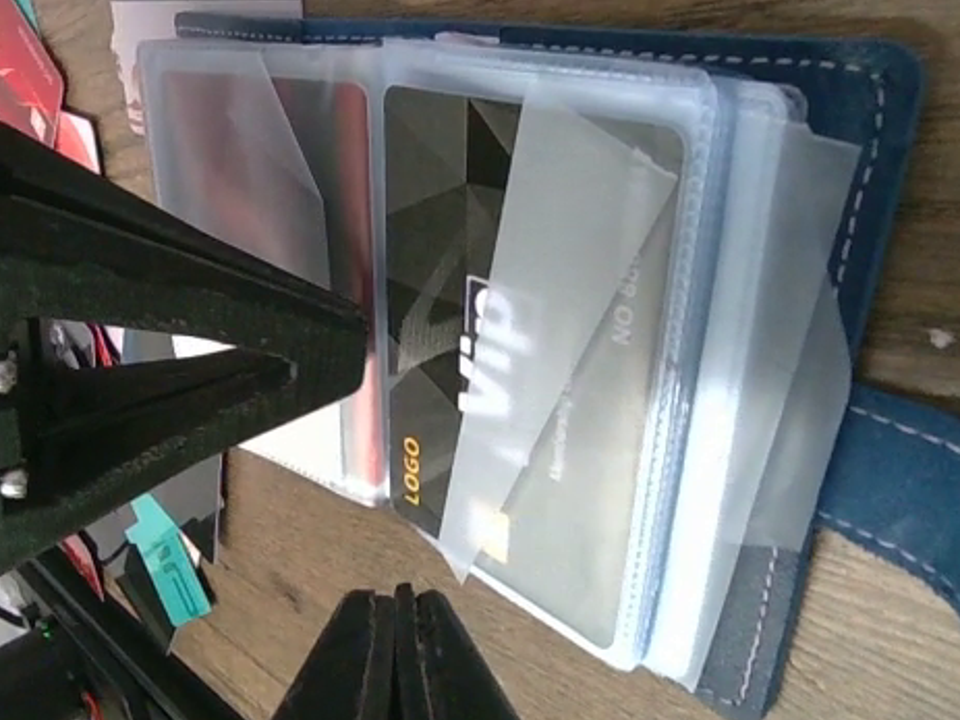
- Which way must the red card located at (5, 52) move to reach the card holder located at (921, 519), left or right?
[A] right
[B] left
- A
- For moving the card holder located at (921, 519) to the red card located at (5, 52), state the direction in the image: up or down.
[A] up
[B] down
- A
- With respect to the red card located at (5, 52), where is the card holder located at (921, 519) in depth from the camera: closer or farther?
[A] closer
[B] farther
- A
